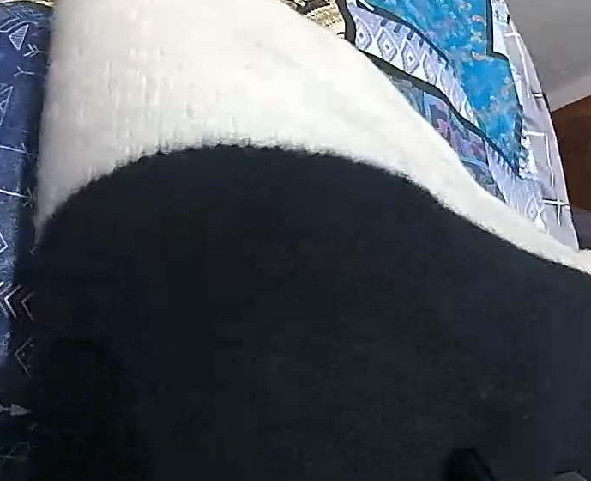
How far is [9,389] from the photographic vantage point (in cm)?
11.4

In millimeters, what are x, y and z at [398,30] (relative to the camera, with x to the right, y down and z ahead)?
(62, -127, 297)

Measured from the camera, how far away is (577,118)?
205.6cm

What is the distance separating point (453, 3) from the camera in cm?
47.0

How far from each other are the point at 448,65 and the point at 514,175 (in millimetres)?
166

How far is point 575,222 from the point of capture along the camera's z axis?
1697 millimetres

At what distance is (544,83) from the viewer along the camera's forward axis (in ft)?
7.04

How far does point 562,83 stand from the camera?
2.13 metres

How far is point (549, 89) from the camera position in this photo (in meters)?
2.18

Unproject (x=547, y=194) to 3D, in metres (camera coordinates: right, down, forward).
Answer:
(0.291, -0.060, 0.561)

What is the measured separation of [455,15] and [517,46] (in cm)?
19.2

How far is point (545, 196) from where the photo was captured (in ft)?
1.84

